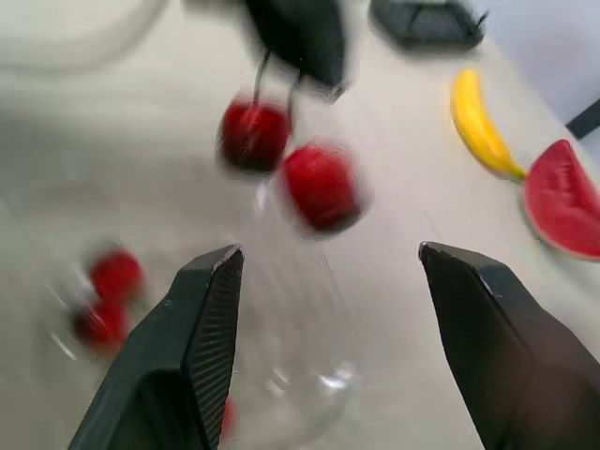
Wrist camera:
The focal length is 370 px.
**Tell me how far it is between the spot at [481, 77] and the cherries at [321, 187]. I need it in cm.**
56.0

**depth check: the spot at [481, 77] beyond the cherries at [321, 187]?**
yes

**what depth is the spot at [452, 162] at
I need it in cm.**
41.6

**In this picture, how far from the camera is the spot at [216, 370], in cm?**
7.0

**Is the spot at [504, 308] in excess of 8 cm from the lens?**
no

